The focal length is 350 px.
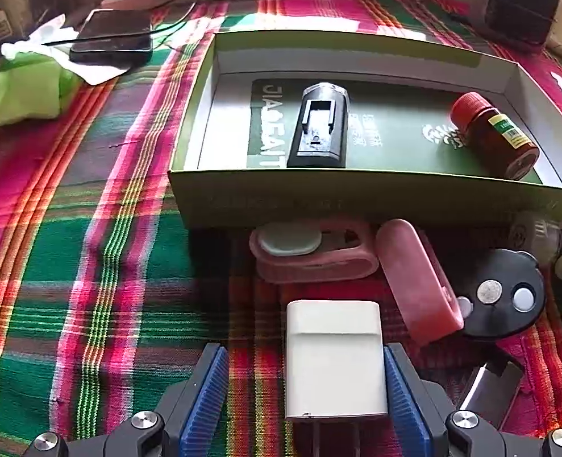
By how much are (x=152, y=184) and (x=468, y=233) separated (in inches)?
6.45

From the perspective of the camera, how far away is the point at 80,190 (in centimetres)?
17.7

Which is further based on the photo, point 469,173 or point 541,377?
point 469,173

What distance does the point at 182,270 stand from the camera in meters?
0.145

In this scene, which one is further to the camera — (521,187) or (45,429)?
(521,187)

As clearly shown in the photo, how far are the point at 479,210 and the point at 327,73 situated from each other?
0.499ft

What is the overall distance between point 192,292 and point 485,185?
13.3 cm

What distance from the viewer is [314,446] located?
0.338 ft

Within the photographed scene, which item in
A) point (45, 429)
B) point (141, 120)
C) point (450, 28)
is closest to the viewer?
point (45, 429)

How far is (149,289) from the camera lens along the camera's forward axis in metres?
0.140

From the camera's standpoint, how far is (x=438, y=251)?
150 millimetres

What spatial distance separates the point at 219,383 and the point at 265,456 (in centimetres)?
3.2

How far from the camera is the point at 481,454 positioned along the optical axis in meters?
0.054

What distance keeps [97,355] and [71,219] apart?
7.9 centimetres

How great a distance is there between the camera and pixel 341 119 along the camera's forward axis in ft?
0.572

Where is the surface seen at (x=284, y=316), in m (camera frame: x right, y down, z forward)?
(0.001, 0.034, 0.133)

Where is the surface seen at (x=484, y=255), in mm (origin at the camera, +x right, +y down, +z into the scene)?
(85, 10, 129)

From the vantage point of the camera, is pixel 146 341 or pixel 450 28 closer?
pixel 146 341

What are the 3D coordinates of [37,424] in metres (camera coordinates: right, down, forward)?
(-0.104, 0.077, 0.102)

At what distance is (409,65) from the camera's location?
0.231 m

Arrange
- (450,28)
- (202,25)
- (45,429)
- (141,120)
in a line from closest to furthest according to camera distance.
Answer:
(45,429), (141,120), (202,25), (450,28)

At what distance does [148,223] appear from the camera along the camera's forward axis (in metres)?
0.161

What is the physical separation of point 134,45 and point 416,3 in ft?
1.299
